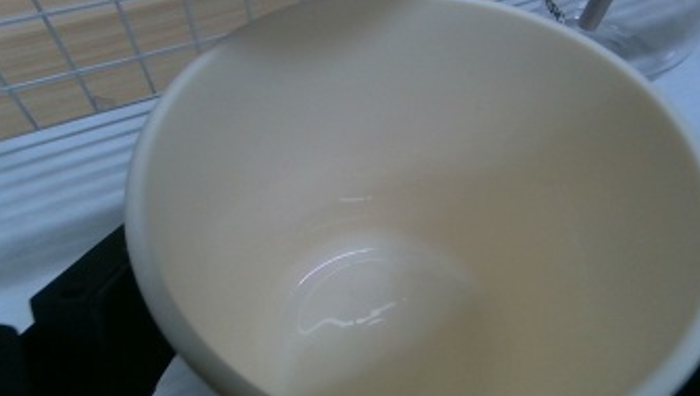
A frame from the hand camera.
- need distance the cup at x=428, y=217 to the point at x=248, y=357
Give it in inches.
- It's about 2.3 inches.
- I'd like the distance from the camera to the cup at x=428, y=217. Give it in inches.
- 4.9 inches, roughly.
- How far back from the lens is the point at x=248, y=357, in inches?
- 3.9 inches, roughly.
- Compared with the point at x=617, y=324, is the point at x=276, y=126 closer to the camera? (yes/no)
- no
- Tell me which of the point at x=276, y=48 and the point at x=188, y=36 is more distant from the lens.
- The point at x=188, y=36 sits farther back.
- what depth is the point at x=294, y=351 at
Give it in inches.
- Estimated at 4.4 inches.
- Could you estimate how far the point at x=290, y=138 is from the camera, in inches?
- I'd say 3.9 inches.
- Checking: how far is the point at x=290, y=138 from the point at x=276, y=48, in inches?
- Around 0.8 inches.
